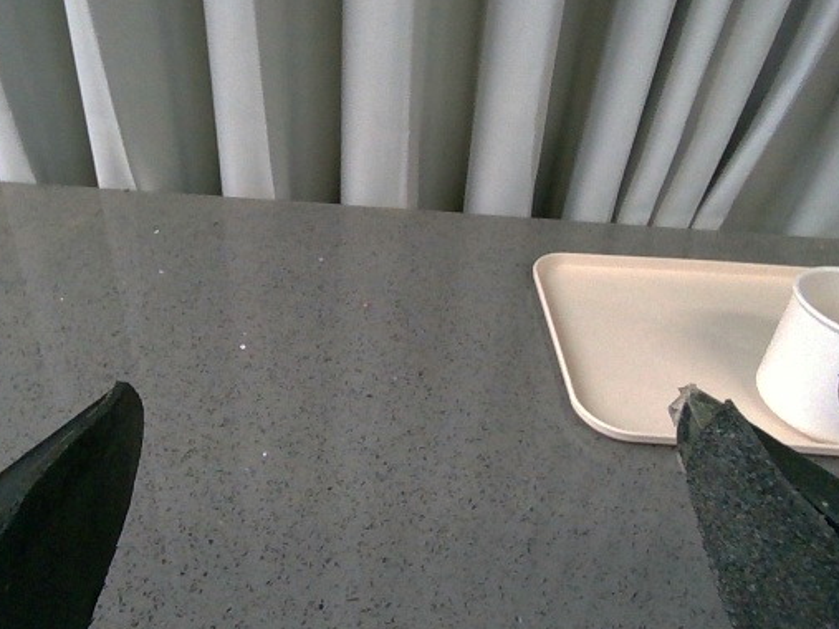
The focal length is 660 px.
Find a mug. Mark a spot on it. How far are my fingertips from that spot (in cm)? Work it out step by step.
Where the fingertips would meet: at (402, 408), depth ≈ 10.2 cm
Mug: at (818, 363), depth ≈ 40.4 cm
Forward = object depth - fingertip depth = 40.4 - 10.2 = 30.2 cm
Right of the fingertips ≈ 28.4 cm
Down from the fingertips ≈ 3.6 cm
Straight-line distance = √(forward² + right² + down²) = √(30.2² + 28.4² + 3.6²) = 41.6 cm
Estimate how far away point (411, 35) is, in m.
0.59
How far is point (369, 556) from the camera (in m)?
0.34
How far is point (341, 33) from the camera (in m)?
0.64
